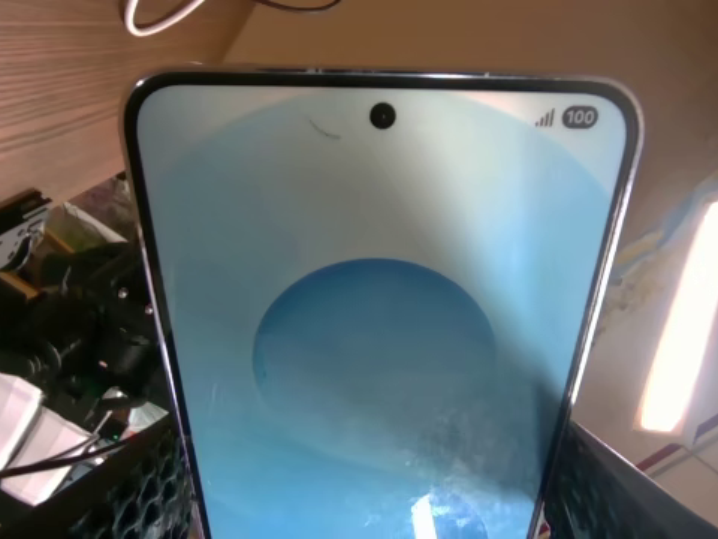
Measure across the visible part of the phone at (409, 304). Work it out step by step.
Physical span: about 7.1 cm
Edge pixels: (156, 304), (597, 304)
Span in pixels = 597 - 156 = 441 px
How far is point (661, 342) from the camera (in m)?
1.931
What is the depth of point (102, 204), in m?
2.214
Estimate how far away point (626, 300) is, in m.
2.574
